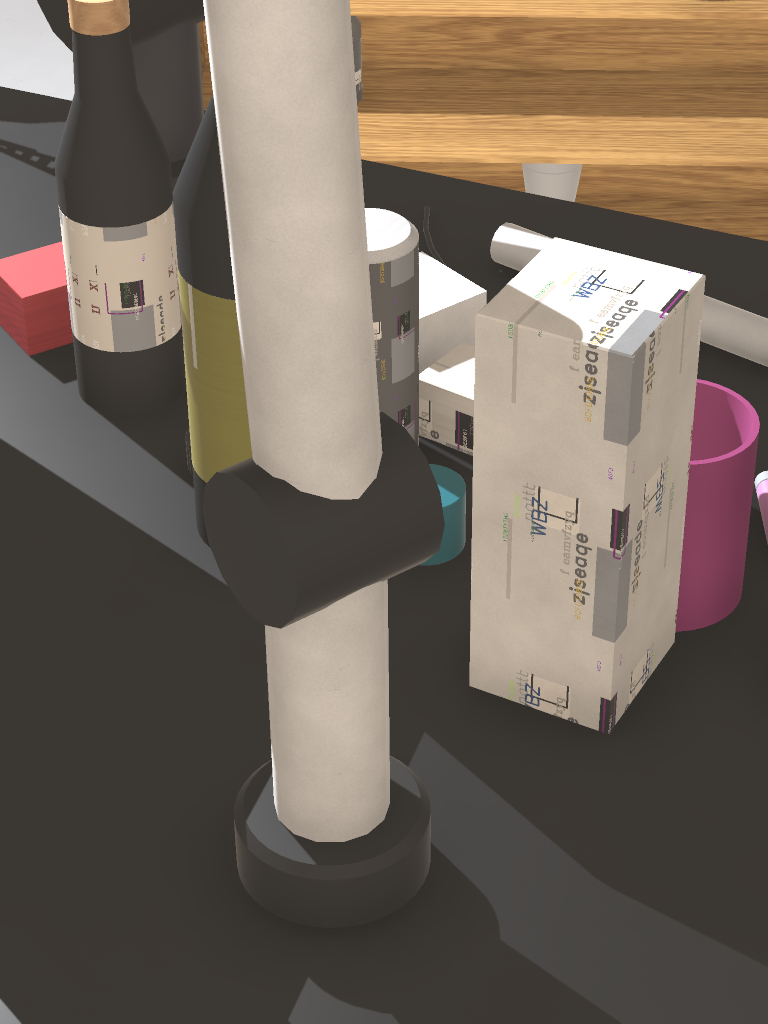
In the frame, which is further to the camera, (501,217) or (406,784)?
(501,217)

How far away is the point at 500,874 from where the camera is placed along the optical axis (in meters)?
0.926

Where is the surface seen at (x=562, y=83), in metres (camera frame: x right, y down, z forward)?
(0.230, -0.552, 2.870)

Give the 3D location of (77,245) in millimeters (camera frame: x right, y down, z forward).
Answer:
(-160, -139, 1159)

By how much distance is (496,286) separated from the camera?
52.04 inches

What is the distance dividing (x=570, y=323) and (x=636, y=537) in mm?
105

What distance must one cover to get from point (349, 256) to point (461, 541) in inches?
14.41

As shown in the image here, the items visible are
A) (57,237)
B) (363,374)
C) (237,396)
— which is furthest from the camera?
(57,237)

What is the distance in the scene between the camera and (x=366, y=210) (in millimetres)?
1118

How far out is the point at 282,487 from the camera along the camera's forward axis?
2.604 feet

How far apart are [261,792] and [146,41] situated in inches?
22.66

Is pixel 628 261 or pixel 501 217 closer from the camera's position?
pixel 628 261

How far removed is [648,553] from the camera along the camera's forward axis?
0.972 meters

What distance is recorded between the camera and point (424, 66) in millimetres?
2911

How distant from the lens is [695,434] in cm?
107.2

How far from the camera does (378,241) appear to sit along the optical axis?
1092mm
